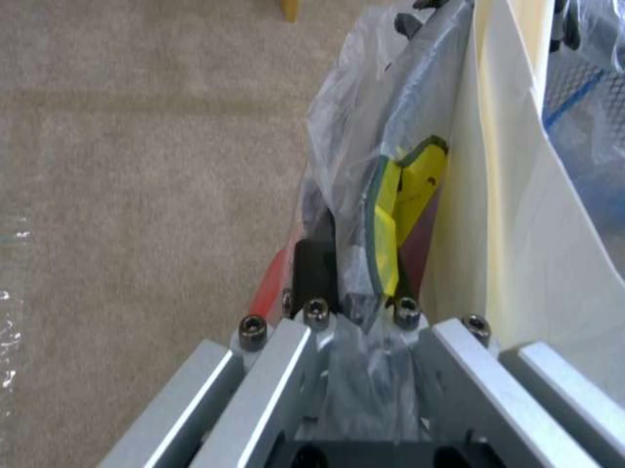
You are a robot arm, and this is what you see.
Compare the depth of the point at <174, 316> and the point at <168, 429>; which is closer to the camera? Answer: The point at <168, 429>
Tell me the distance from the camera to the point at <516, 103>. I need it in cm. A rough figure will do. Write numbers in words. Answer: Twelve centimetres
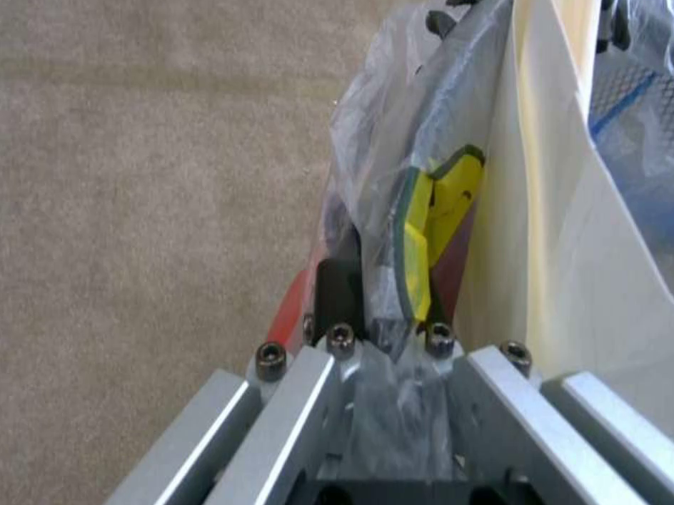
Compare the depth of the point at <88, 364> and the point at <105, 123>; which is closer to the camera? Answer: The point at <88, 364>
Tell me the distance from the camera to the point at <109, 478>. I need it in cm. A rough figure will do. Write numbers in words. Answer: Thirty-five centimetres
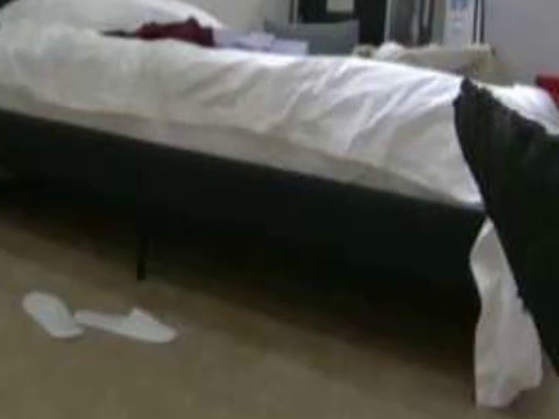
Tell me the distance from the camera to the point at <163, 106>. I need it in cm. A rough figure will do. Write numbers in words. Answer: One hundred eighty-seven centimetres
